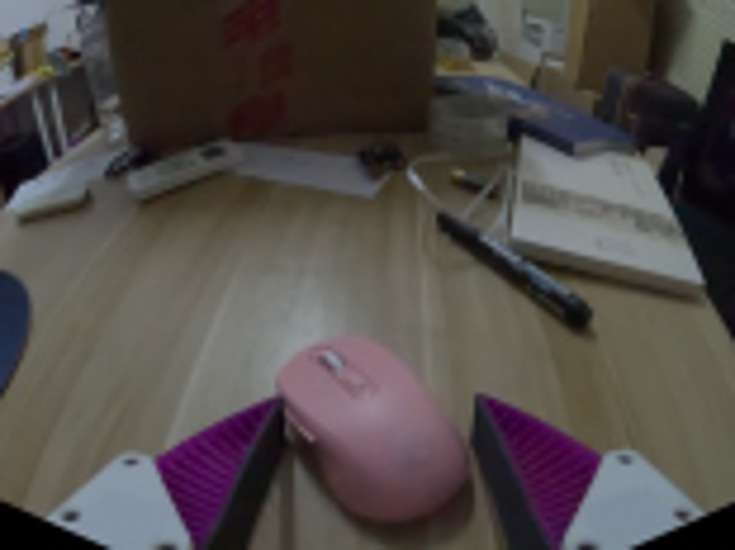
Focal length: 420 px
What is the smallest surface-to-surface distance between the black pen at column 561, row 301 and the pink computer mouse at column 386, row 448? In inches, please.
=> 4.7
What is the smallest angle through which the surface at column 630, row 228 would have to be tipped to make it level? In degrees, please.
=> 1
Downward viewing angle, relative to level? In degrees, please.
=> 40
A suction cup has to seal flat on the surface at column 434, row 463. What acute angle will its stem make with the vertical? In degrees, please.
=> 29
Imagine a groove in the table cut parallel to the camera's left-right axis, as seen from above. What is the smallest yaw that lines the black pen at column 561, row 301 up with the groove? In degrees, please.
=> 56
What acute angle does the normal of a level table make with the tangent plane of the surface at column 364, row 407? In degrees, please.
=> 80
